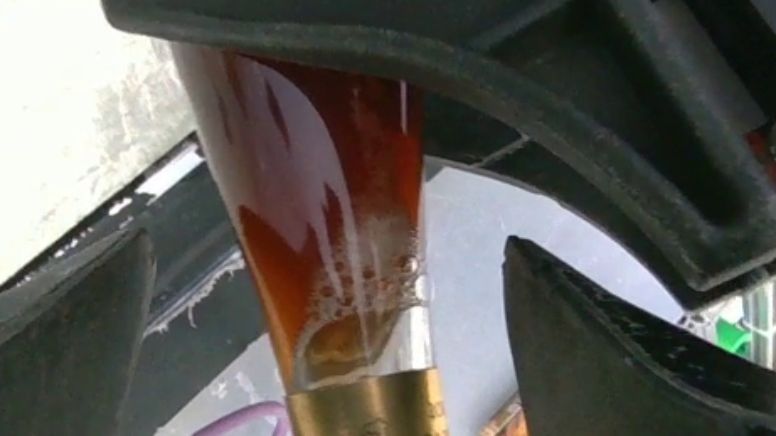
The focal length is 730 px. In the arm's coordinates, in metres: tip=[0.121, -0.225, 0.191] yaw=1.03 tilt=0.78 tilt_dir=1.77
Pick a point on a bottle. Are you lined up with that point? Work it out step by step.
Bottle: at (312, 133)
Where the gripper would land if it went straight down: (71, 61)
Gap right in the image ≈ -0.012 m, after correcting for the viewing angle (in raw pixels, the point is right of the landing spot)
Gap up in the image ≈ 0.032 m, after correcting for the viewing angle (in raw pixels, the point is below the landing spot)
Image right, in the arm's axes = (cos(yaw), sin(yaw)) = (cos(1.03), sin(1.03)) = (0.515, 0.857)
Image up, in the arm's axes = (-sin(yaw), cos(yaw)) = (-0.857, 0.515)
Move = gap right * image right + gap up * image up = -0.012 * (0.515, 0.857) + 0.032 * (-0.857, 0.515) = (-0.034, 0.006) m
Target = tip + move = (0.121, -0.225) + (-0.034, 0.006) = (0.087, -0.219) m
Length of the move = sqrt((-0.034)^2 + 0.006^2) = 0.035 m
Lined up (within 0.02 m)? 0.035 >= 0.02, so no
